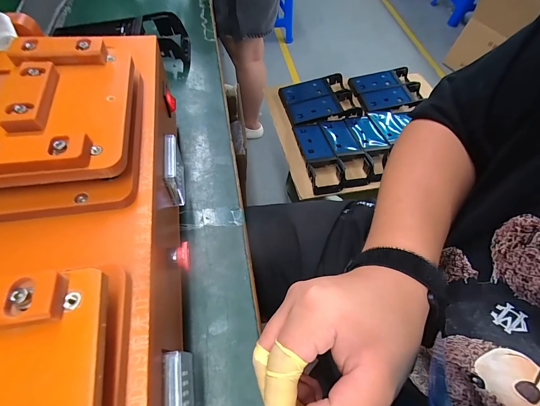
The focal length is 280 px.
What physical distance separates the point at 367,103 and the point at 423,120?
1.818 feet

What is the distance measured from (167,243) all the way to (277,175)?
984mm

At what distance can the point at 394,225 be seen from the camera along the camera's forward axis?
0.777 ft

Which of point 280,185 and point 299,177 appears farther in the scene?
point 280,185

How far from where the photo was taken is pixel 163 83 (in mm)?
297

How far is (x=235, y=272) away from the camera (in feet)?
0.94

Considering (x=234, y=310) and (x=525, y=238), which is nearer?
(x=525, y=238)

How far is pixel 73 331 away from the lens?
0.393 feet

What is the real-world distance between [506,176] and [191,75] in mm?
421

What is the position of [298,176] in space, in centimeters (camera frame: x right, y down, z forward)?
(7.0, -6.6, 66.7)

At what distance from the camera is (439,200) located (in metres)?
0.25

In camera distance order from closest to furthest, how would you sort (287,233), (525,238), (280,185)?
1. (525,238)
2. (287,233)
3. (280,185)

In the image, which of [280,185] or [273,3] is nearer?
[273,3]

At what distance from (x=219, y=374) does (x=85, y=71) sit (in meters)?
0.26

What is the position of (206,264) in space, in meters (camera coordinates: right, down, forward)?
(-0.066, 0.064, 0.287)

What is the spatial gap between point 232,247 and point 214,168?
108 mm

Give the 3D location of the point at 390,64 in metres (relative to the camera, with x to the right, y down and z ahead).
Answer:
(0.909, -1.041, 2.072)

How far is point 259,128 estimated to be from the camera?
1245 millimetres

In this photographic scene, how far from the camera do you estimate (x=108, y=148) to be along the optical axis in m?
0.17

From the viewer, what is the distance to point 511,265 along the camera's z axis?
8.49 inches

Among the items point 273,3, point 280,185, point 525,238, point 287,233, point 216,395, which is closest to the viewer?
point 525,238

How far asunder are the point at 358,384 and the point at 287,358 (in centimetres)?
4.0

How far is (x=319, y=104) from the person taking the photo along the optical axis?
0.77 metres
